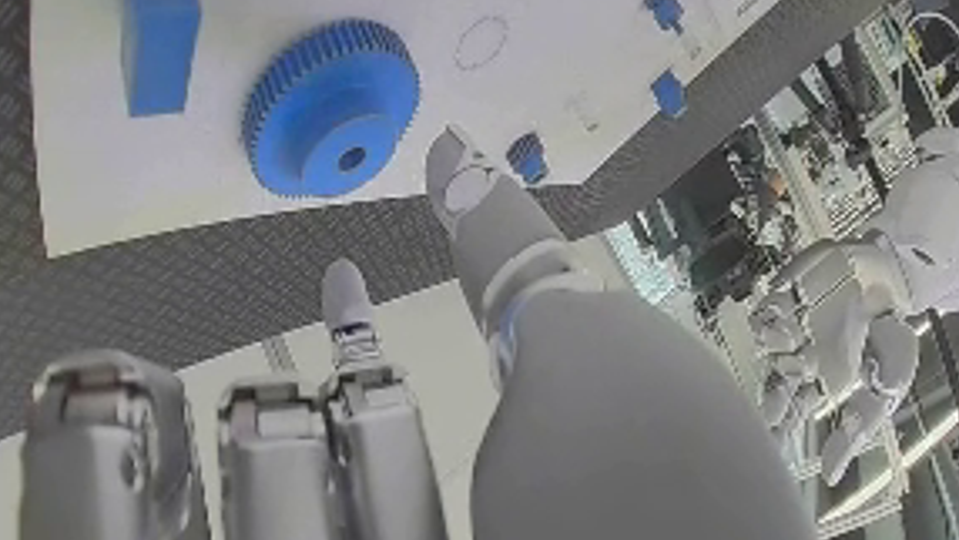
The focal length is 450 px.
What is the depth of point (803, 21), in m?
0.333
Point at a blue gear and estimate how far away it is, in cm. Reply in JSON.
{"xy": [333, 109], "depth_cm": 12.4}
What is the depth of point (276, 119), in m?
0.119
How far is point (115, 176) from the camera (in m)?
0.108
